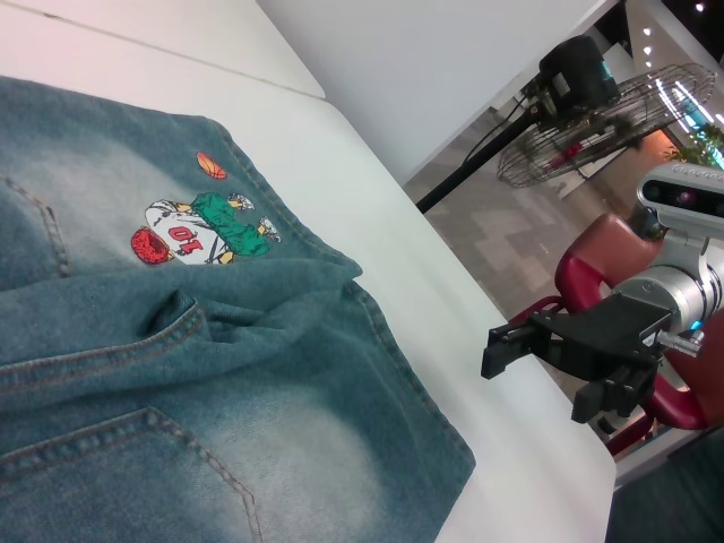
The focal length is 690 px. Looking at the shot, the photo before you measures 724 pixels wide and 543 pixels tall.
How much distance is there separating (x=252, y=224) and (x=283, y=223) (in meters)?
0.04

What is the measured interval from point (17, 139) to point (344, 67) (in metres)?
0.64

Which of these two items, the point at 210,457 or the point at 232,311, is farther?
the point at 232,311

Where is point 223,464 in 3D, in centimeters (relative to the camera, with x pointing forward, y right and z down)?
(32.2, -6.1, 8.8)

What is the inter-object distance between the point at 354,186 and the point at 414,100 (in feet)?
0.80

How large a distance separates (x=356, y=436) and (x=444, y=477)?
9.0cm

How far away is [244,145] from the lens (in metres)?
0.60

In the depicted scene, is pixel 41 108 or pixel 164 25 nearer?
pixel 41 108

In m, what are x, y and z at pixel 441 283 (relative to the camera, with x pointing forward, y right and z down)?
(0.745, 0.094, 0.010)

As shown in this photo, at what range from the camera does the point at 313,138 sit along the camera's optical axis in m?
0.75

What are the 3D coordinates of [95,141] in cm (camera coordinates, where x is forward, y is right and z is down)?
(42.0, -15.7, -8.0)

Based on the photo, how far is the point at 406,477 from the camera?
436 mm

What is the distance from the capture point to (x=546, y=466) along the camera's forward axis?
628mm

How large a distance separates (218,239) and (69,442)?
0.673 feet

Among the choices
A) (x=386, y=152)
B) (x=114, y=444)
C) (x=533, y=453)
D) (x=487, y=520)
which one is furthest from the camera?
(x=386, y=152)

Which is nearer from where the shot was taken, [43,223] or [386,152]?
[43,223]

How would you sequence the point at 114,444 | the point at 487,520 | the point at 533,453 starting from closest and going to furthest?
the point at 114,444 < the point at 487,520 < the point at 533,453

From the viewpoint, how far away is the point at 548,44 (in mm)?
858

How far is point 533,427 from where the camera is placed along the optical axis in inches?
26.24

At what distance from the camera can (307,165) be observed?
0.68 meters

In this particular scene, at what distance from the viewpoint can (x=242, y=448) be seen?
33.9 cm

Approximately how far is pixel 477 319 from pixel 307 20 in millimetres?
494

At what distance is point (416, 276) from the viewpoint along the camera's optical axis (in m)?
0.70
